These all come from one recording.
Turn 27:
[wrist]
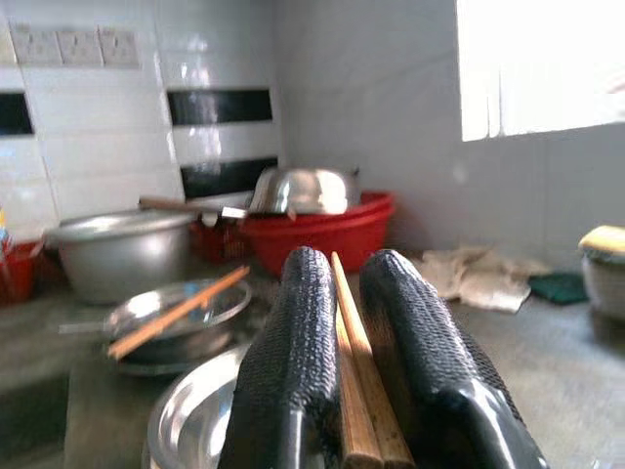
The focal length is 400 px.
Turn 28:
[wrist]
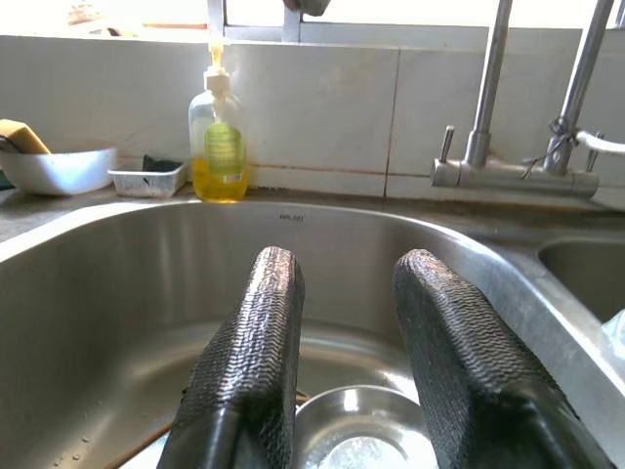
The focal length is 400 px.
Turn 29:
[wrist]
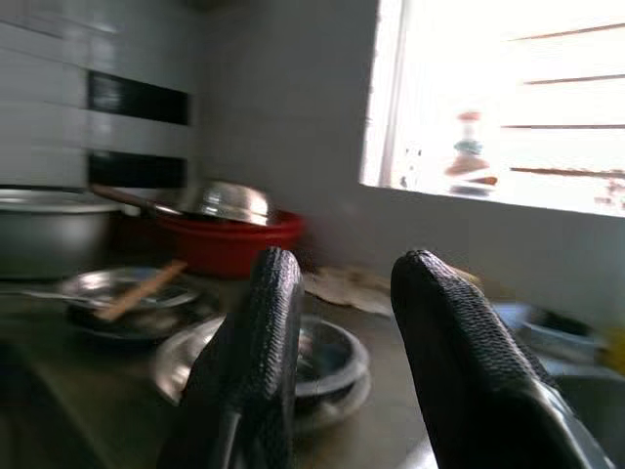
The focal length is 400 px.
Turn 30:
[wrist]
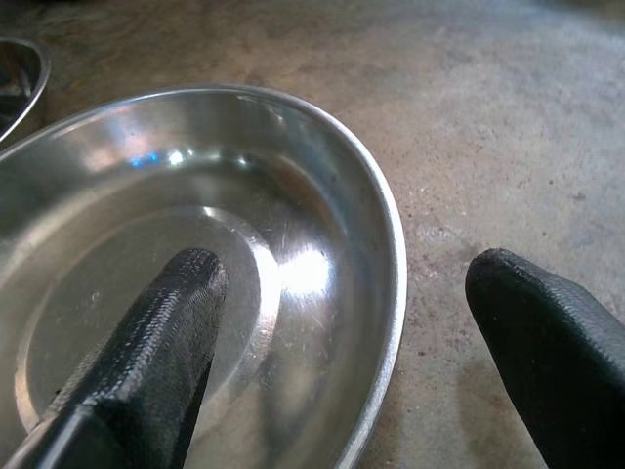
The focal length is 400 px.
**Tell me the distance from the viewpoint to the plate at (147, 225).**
Its depth is about 17.4cm.

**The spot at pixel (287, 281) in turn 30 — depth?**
That's 14.3cm.

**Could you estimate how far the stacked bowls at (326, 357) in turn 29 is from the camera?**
That's 38.5cm.

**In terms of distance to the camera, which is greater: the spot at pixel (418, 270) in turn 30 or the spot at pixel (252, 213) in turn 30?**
My answer is the spot at pixel (252, 213) in turn 30.

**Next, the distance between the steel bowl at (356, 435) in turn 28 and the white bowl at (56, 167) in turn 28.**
Close to 45.9cm.

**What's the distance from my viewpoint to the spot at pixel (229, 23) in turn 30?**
About 28.1cm.

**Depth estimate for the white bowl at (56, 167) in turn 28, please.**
Around 46.3cm.

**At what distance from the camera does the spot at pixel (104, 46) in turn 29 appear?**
98.8cm.

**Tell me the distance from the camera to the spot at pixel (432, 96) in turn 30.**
Somewhere near 19.5cm.

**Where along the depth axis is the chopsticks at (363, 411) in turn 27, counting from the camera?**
That's 6.6cm.

